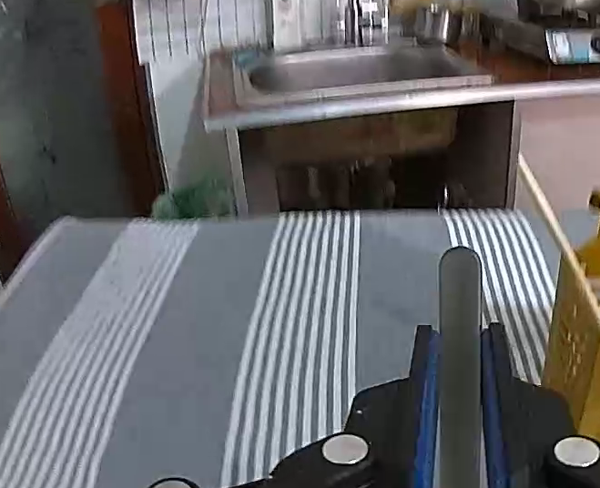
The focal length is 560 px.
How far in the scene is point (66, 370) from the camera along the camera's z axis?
1.411 feet

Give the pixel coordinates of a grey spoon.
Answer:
(459, 482)

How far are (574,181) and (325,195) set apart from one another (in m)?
0.699

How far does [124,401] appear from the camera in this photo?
0.401m

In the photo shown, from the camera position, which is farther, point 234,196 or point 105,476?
point 234,196

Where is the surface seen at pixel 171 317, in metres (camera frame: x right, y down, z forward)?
(-0.115, 0.064, 0.484)

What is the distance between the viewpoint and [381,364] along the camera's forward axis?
41.3 centimetres

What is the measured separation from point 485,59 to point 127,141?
3.313 feet

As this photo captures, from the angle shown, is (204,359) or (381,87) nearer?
(204,359)

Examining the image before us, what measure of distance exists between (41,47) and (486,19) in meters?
1.230

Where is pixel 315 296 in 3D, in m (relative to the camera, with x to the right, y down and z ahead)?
(0.013, 0.045, 0.493)

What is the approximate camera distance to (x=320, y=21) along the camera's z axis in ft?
4.622

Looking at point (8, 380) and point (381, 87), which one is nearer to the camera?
point (8, 380)

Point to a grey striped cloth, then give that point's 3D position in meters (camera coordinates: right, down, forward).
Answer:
(204, 355), at (-0.079, 0.088, 0.441)

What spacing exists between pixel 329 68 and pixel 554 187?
59.3cm

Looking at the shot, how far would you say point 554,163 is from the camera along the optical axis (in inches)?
46.26

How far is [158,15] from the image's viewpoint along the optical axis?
1.395 meters

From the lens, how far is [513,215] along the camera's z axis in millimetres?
574

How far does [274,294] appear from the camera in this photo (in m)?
0.500
